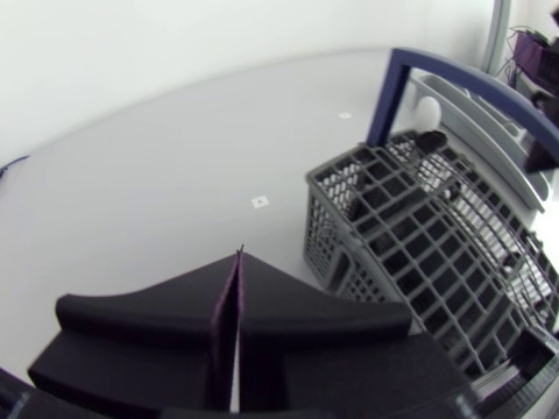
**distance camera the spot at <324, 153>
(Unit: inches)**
14.8 in

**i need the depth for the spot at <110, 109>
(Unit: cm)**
47.8 cm

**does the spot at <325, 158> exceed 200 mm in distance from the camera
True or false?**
True

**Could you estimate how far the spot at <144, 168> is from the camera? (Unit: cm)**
36.7 cm

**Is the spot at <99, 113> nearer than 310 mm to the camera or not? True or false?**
False

